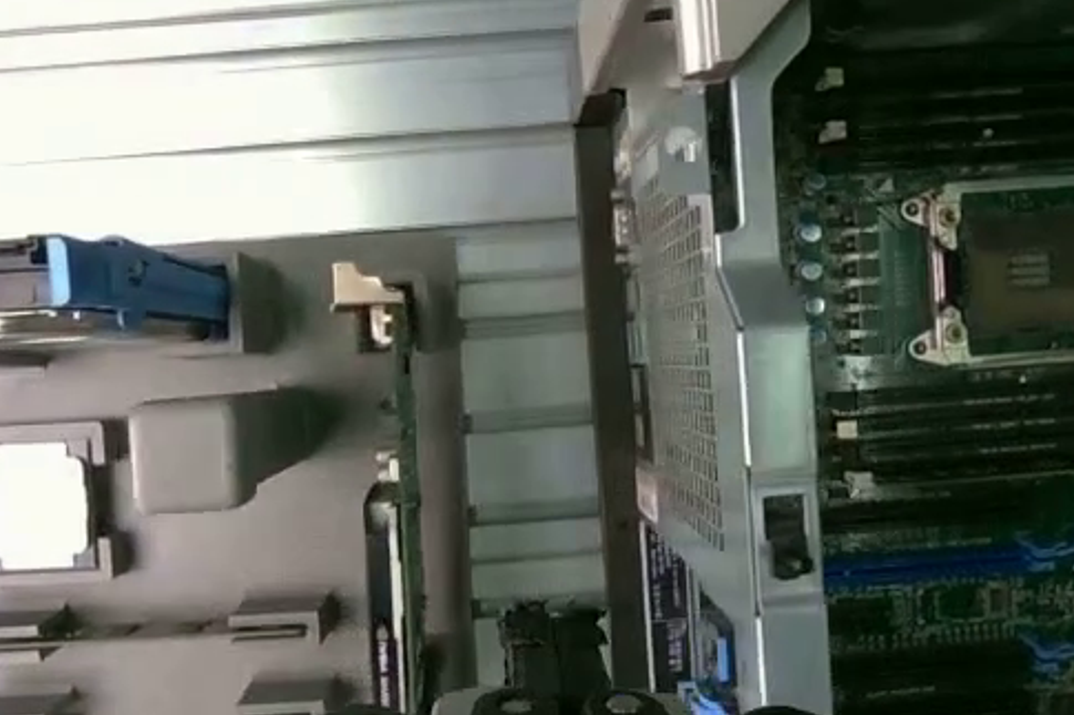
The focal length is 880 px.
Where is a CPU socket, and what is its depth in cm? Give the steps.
Location: (1028, 253)
Opposite edges: (1018, 178), (1029, 361)
Span in pixels = √((1029 − 1018)² + (361 − 178)²) = 183 px
Real span ≈ 7.5 cm
Distance = focal length × real span ÷ span in pixels = 880 × 7.5 ÷ 183 = 36.1 cm
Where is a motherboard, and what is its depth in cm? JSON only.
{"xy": [999, 206], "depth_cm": 35.1}
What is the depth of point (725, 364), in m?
0.214
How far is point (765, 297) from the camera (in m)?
0.209
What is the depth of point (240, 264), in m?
0.324
